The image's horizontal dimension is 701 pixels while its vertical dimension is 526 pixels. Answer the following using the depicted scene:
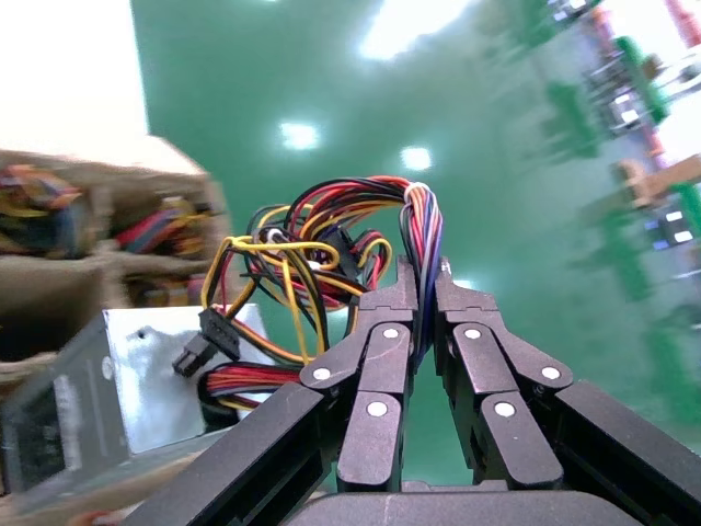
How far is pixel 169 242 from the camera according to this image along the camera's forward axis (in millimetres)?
455

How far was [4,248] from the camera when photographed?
1.245 feet

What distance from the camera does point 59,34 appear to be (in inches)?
28.27

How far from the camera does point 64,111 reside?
68.6 cm

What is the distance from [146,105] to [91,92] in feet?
0.257

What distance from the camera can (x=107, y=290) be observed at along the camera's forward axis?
402 mm

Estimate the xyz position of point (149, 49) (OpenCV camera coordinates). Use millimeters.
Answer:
(-328, -350, 816)

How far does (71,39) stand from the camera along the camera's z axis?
72.7cm

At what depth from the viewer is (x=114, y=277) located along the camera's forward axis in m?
0.406

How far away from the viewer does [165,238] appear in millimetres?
451

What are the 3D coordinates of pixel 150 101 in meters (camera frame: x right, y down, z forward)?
(-0.314, -0.256, 0.786)

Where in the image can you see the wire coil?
(363,247)
